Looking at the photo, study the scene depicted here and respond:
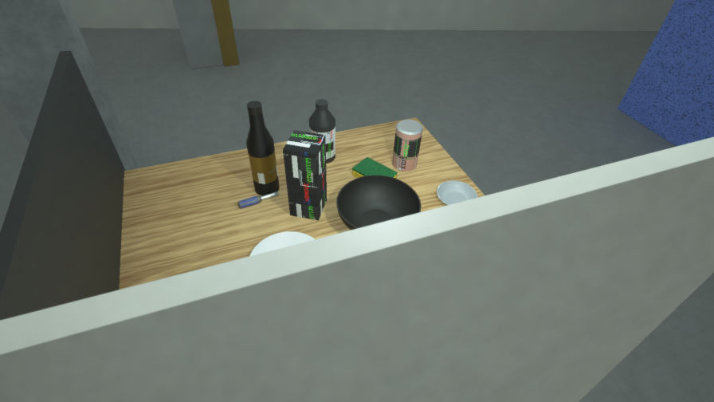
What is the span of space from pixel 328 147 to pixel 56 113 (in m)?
0.57

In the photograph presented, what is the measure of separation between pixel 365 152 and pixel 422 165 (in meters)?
0.16

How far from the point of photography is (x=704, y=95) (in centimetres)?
218.5

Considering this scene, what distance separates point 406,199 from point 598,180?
0.65 meters

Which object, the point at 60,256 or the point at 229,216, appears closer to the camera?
the point at 60,256

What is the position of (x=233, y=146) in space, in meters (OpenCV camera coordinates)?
(-0.680, -0.299, 2.239)

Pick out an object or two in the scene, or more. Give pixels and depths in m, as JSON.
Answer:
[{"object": "bowl", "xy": [455, 192], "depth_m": 1.010}, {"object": "bottle", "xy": [261, 152], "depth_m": 0.895}, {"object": "can", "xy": [406, 145], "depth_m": 1.007}, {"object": "screwdriver", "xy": [255, 200], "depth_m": 0.950}]

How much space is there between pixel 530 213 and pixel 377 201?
0.69 m

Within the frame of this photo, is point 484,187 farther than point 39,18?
Yes

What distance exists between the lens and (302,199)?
2.929ft

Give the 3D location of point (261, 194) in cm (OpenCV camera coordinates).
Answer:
(-22.8, -1.6, 98.0)

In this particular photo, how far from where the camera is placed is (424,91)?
2.76m

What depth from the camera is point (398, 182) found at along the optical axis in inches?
37.38

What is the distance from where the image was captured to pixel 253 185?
1.01 metres

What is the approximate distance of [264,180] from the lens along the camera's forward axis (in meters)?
0.95

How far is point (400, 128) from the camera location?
3.264 feet

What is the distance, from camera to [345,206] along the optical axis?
929mm

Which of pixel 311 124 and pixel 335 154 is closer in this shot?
pixel 311 124
